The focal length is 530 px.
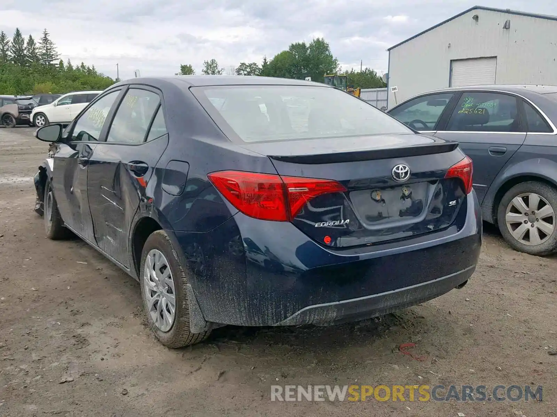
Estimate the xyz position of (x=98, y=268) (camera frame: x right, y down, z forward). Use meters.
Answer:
(-1.58, 0.53, 4.65)

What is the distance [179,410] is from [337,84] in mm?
32172

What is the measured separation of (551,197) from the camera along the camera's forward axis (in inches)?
189

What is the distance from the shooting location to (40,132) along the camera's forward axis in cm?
479

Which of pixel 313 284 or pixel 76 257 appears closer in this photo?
pixel 313 284

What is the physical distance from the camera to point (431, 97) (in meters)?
6.23

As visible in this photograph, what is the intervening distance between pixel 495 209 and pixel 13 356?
14.6 feet

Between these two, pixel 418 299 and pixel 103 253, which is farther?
pixel 103 253

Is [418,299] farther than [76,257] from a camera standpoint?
No

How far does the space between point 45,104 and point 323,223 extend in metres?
26.5

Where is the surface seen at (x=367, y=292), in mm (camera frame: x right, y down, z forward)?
(441, 417, 2611)

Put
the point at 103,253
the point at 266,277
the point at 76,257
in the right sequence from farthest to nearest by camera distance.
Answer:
1. the point at 76,257
2. the point at 103,253
3. the point at 266,277

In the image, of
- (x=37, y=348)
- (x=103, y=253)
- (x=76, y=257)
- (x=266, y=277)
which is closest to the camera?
(x=266, y=277)

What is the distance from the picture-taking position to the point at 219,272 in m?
2.63

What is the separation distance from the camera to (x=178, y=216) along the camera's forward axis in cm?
282

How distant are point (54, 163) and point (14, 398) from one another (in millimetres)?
2808

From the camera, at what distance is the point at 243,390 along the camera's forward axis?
2.72m

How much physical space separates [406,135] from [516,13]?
2446 cm

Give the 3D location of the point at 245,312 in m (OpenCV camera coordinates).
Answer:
(-0.16, 0.52, 2.61)

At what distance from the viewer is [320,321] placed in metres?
2.58

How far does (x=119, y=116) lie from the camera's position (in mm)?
3887

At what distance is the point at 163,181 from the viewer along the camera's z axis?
9.81ft

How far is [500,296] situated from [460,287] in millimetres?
1059
